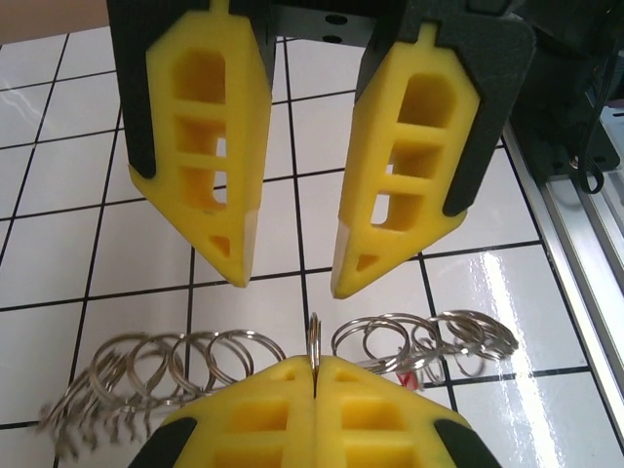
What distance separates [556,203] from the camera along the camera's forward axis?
0.328 meters

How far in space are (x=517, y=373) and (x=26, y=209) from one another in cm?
48.3

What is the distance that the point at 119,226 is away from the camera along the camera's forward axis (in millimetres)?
377

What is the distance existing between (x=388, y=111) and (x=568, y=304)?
0.952 feet

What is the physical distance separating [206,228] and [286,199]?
0.277 meters

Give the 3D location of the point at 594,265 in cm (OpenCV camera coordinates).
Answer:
(22.4, 2.3, 30.1)

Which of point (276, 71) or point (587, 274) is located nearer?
point (587, 274)

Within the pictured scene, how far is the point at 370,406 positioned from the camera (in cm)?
7.2

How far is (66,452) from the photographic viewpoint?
29.2 centimetres

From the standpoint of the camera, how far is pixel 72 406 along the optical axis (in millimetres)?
307

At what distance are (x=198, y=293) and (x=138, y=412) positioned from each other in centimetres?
10.2

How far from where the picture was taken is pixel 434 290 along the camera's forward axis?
30.9cm

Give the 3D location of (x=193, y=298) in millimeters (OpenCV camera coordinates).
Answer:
(-101, 54, 334)

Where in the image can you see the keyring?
(219,356)

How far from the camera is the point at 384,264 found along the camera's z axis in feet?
0.308

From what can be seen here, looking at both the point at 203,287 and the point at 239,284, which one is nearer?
the point at 239,284

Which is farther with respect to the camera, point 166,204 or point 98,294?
point 98,294

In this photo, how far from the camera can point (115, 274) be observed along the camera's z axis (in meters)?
0.354
